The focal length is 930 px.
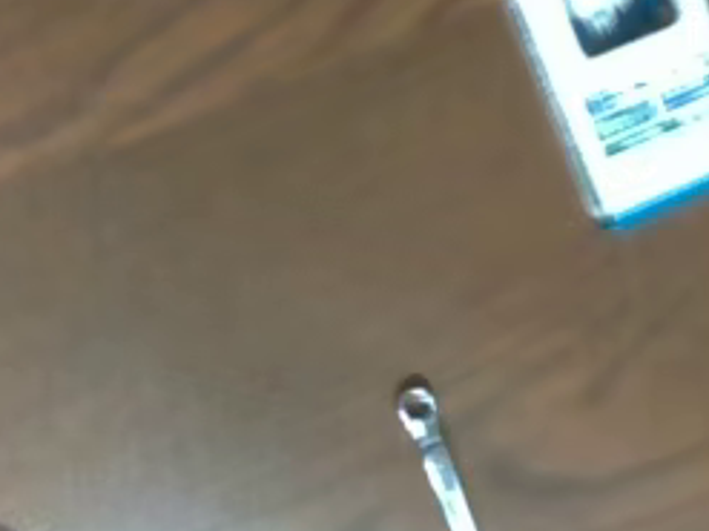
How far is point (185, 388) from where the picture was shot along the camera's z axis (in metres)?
0.392

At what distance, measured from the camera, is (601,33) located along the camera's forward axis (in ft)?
1.265

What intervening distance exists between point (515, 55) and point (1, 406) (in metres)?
0.257

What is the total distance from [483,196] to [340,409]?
4.32 inches

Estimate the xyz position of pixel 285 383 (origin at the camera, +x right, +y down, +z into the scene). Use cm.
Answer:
(-2.8, 5.0, 39.4)

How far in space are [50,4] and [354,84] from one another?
123 millimetres

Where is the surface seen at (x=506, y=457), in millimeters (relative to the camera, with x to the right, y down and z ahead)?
(67, 84, 399)

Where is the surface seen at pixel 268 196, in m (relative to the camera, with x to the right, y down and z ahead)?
(-0.034, -0.028, 0.396)

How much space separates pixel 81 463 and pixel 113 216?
0.101 meters

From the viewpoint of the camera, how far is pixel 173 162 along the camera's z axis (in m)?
0.394

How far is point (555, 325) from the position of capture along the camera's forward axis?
402mm

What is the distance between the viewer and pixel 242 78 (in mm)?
397

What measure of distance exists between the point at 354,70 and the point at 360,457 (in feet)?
0.536

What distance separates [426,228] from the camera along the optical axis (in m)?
0.399

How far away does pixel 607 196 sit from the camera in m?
0.383

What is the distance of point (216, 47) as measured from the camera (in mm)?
396

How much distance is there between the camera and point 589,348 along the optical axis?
1.321ft

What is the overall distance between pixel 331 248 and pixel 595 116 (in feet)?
0.404
